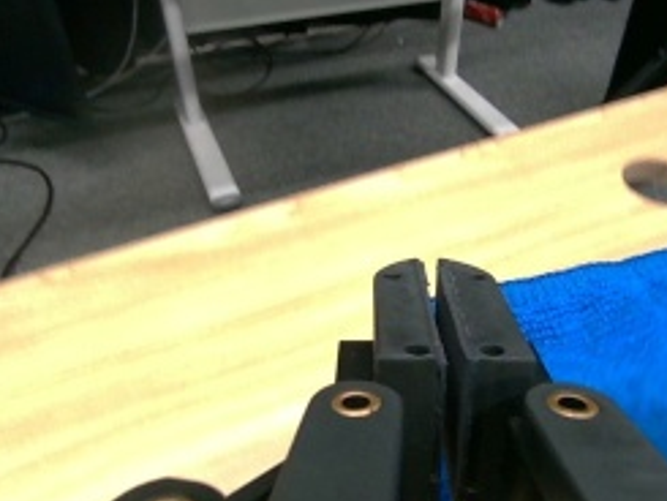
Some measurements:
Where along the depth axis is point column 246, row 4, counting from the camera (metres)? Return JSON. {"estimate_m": 1.461}
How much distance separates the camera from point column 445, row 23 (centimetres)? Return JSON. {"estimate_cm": 163.2}
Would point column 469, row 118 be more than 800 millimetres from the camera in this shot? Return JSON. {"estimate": true}
